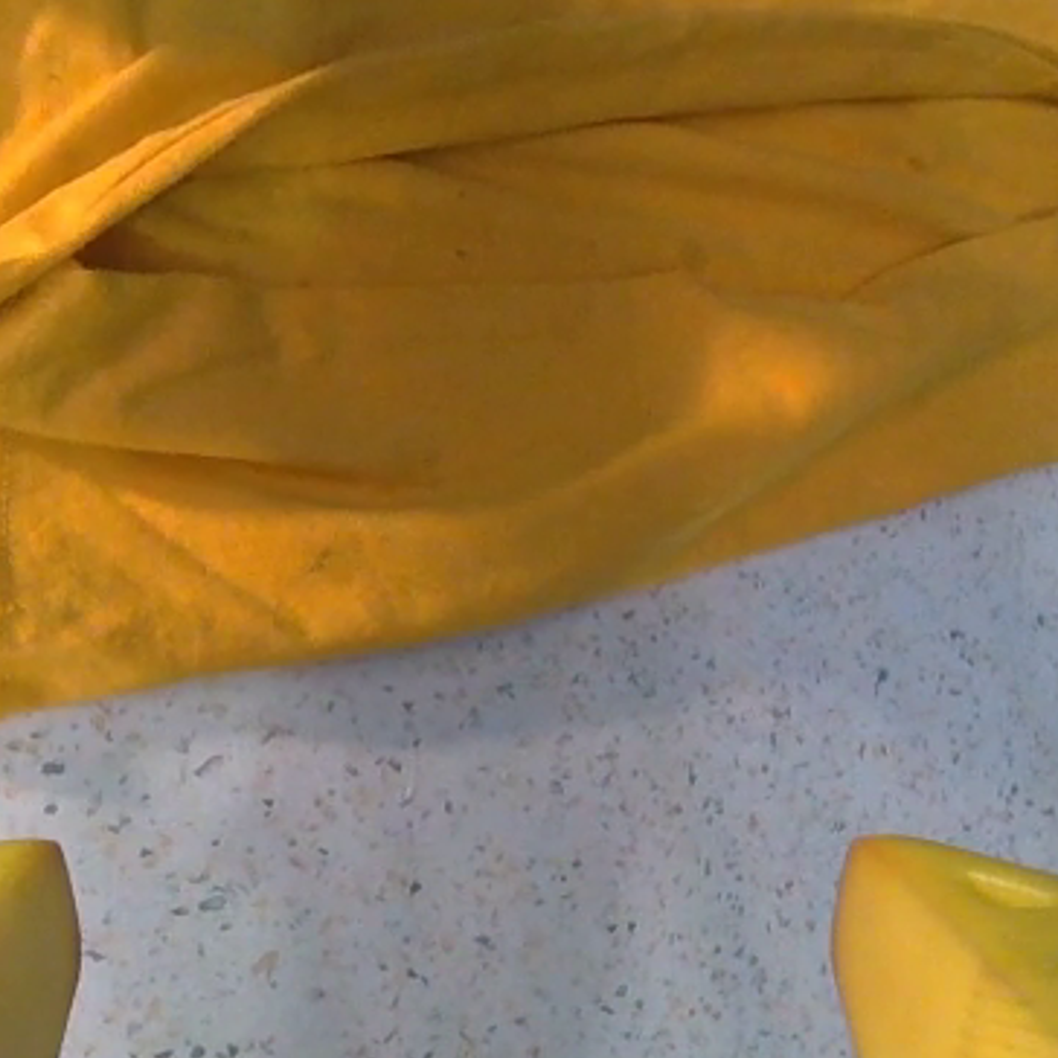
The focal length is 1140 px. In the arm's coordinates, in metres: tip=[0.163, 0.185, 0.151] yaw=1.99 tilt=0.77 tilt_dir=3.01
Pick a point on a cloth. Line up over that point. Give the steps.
Cloth: at (338, 207)
Going straight down, the gripper lands at: (123, 773)
Error right in the image ≈ 0.040 m
Error up in the image ≈ 0.118 m
Image right, in the arm's axes = (cos(yaw), sin(yaw)) = (cos(1.99), sin(1.99)) = (-0.407, 0.913)
Image up, in the arm's axes = (-sin(yaw), cos(yaw)) = (-0.913, -0.407)
Move = error right × image right + error up × image up = 0.040 × (-0.407, 0.913) + 0.118 × (-0.913, -0.407) = (-0.124, -0.012) m
New position = tip + move = (0.163, 0.185) + (-0.124, -0.012) = (0.039, 0.173) m
Distance to move = √((-0.124)² + (-0.012)²) = 0.125 m
Lined up before moving (within 0.02 m)? 0.125 ≥ 0.02, so no
